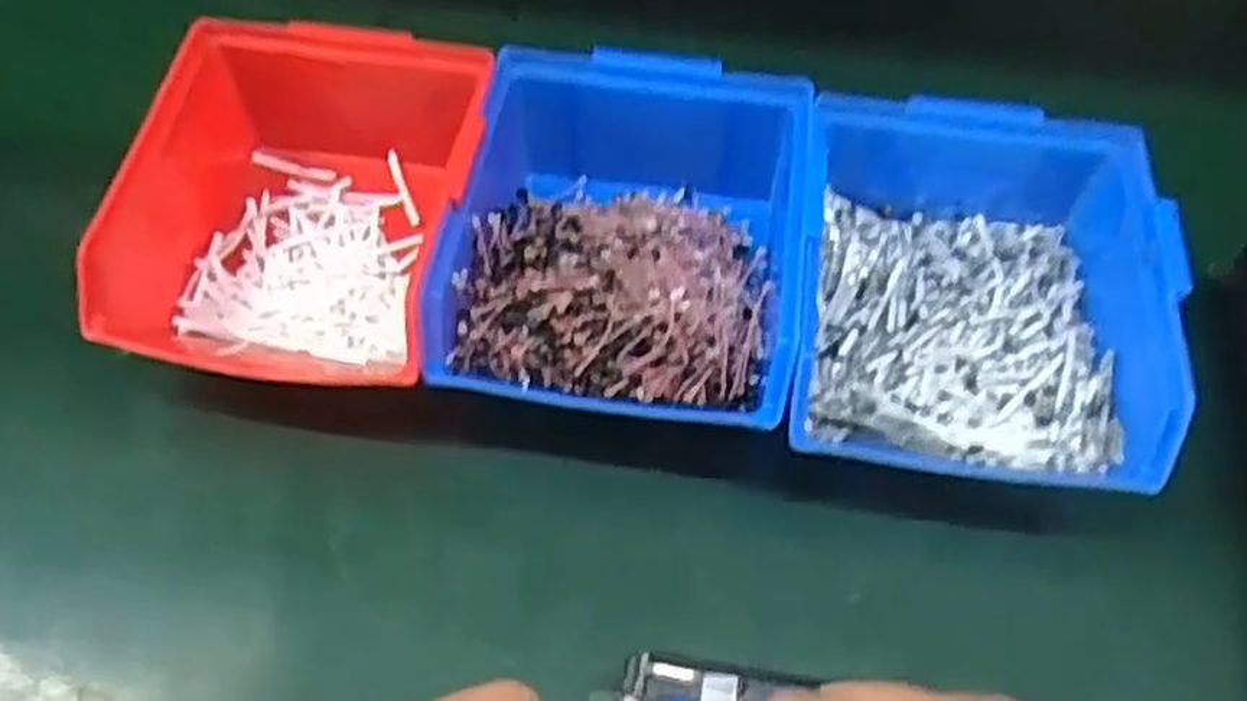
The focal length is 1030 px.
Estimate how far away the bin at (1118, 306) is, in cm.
37.5
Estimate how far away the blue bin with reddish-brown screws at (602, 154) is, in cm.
38.1
